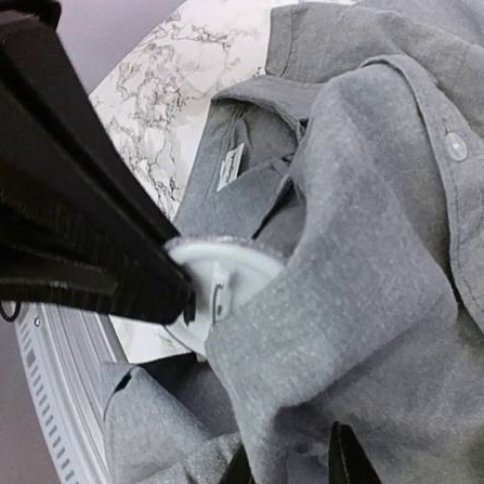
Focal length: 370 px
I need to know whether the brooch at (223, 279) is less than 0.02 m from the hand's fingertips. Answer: no
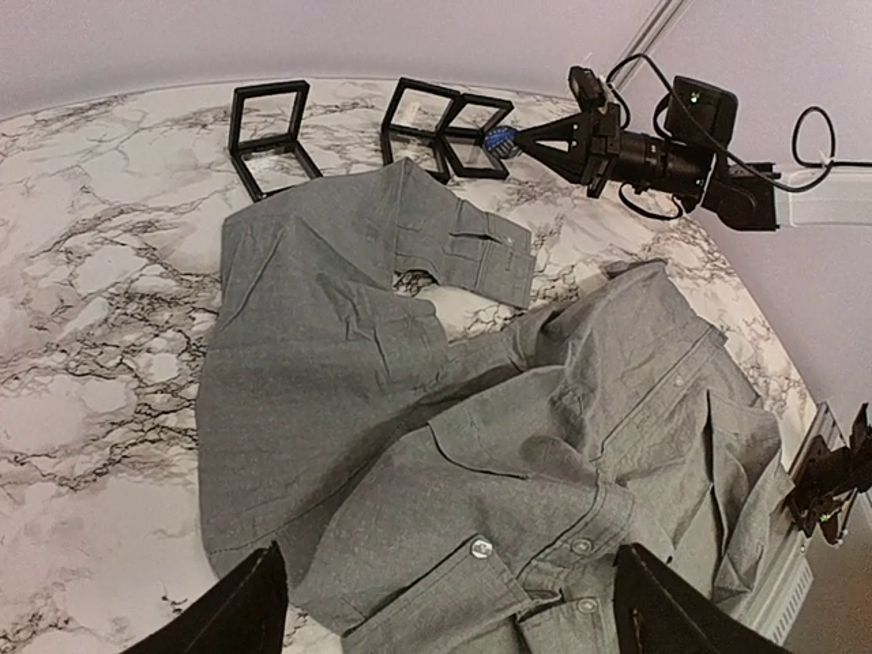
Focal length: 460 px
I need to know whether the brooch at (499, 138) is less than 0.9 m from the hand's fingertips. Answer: yes
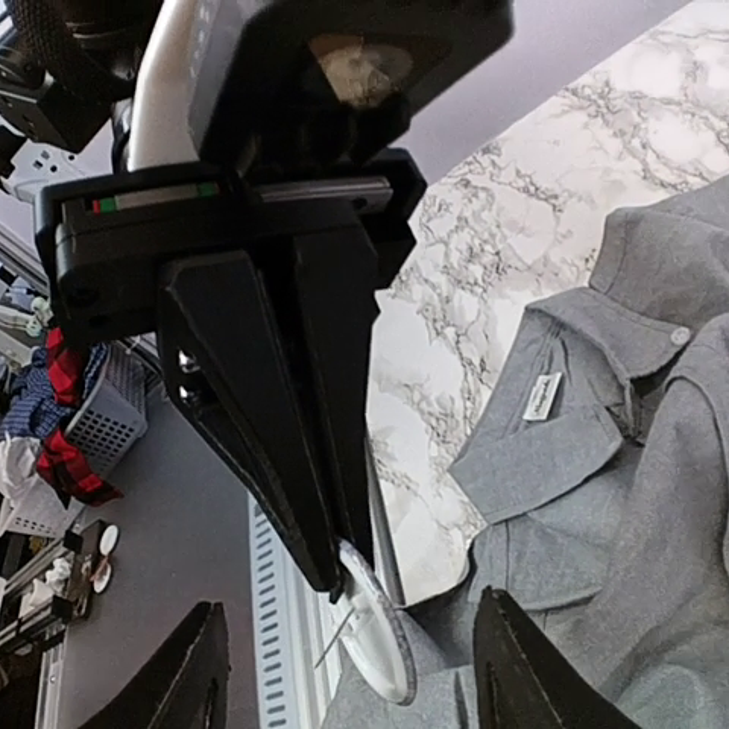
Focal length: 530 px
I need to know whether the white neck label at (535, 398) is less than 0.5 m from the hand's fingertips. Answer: yes
